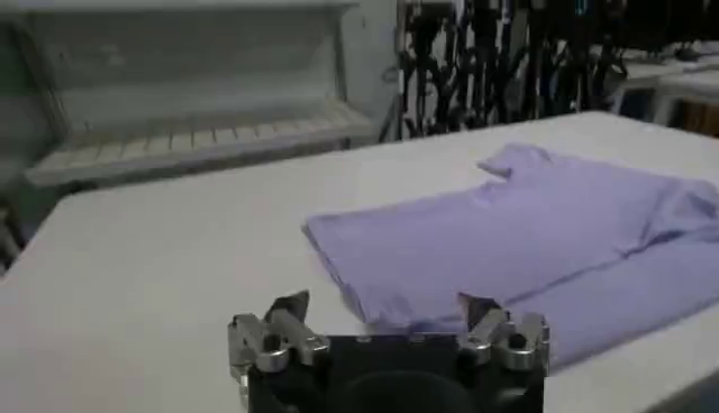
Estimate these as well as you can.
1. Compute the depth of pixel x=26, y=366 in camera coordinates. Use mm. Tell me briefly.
Measured from the camera, pixel x=26, y=366 is 306 mm away.
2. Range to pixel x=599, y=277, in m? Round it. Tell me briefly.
Pixel x=599, y=277 lies at roughly 0.38 m from the camera.
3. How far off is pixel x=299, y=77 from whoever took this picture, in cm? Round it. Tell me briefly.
Pixel x=299, y=77 has a depth from the camera of 135 cm.
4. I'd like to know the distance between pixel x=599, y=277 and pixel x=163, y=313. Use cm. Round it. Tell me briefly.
The real-world distance between pixel x=599, y=277 and pixel x=163, y=313 is approximately 44 cm.
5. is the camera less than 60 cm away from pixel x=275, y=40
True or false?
False.
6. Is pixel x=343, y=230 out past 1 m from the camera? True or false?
False.
